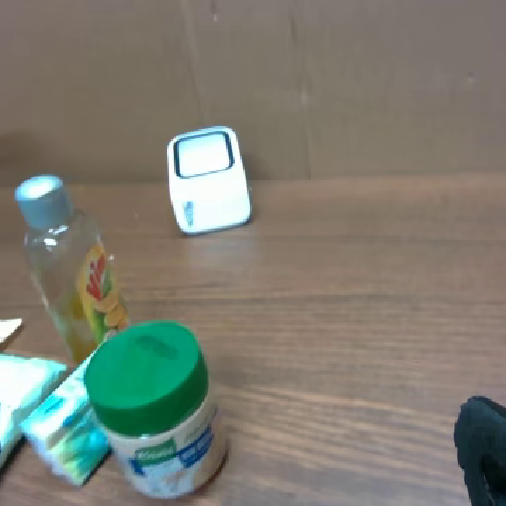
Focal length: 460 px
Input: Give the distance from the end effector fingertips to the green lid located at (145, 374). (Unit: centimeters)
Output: 15.9
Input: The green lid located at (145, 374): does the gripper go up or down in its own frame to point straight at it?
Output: down
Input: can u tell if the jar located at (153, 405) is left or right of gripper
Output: left
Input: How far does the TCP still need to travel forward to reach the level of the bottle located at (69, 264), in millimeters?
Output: 197
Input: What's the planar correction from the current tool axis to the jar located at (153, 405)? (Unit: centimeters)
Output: 4.3 to the left; 9.3 down
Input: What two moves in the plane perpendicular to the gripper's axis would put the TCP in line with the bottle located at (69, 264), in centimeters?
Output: 11.3 to the left; 6.2 down
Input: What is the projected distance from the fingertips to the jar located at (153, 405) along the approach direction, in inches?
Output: 4.0
